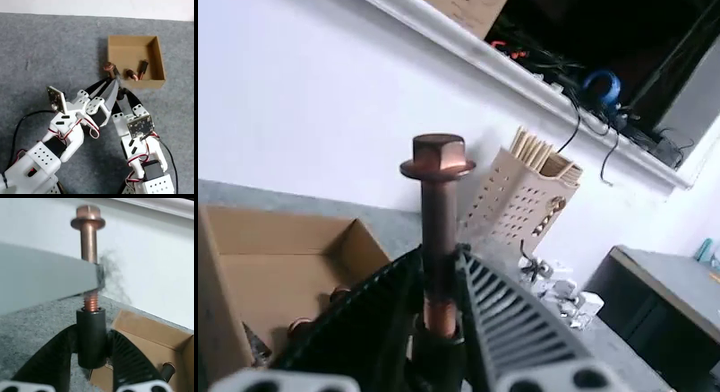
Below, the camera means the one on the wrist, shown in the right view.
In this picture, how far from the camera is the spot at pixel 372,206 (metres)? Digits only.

0.619

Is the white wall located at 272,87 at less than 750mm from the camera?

yes

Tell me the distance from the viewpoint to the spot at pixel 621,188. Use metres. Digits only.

1.042

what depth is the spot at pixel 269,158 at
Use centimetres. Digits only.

49.7

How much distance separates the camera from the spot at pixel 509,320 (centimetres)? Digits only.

9.3

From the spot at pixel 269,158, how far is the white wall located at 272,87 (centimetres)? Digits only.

9.0

